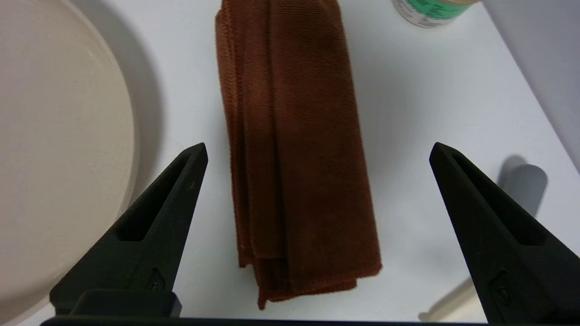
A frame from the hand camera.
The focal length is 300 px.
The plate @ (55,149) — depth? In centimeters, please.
About 18.4 centimeters
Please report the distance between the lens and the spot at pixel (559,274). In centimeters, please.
About 7.0 centimeters
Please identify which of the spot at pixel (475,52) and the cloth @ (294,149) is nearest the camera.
The cloth @ (294,149)
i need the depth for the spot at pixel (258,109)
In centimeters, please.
About 17.6 centimeters
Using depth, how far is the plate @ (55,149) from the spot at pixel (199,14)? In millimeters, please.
About 134 millimeters
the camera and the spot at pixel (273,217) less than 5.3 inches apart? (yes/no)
No
